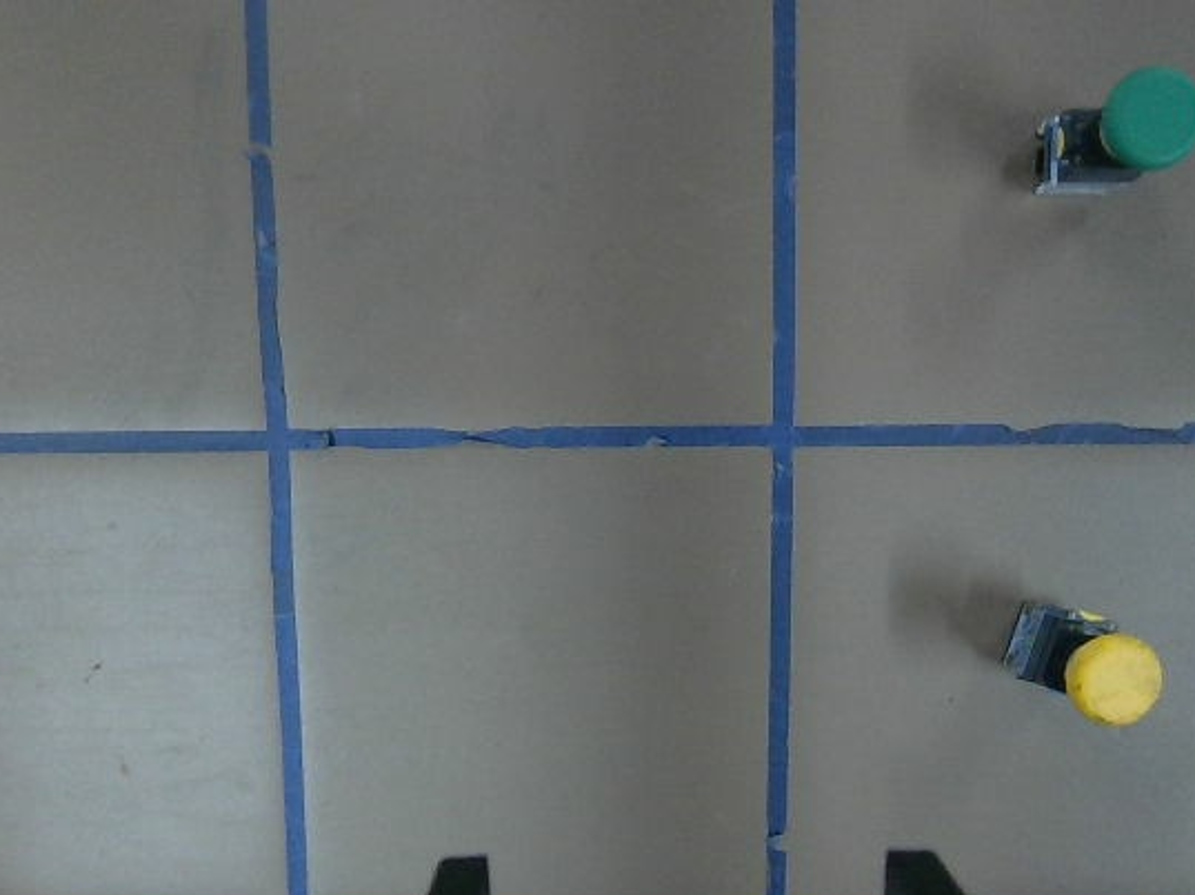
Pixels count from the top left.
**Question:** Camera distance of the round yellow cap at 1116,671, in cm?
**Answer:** The depth is 42.1 cm.

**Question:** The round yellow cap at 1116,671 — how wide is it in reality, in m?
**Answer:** About 0.039 m across.

